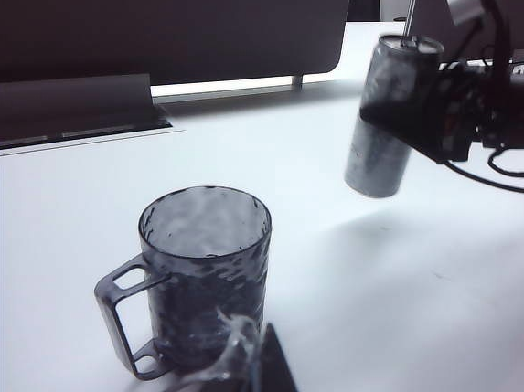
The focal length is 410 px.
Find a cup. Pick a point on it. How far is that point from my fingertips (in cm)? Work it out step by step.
Where the fingertips would meet: at (257, 340), depth ≈ 9.5 cm
Cup: at (203, 234), depth ≈ 29.1 cm
Ahead = object depth - fingertip depth = 29.1 - 9.5 = 19.6 cm
Right of the fingertips ≈ -5.7 cm
Down from the fingertips ≈ 0.5 cm
Distance = √(ahead² + right² + down²) = √(19.6² + (-5.7)² + 0.5²) = 20.4 cm
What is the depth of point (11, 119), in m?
0.550
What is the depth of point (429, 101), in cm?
32.2
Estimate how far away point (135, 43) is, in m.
0.623
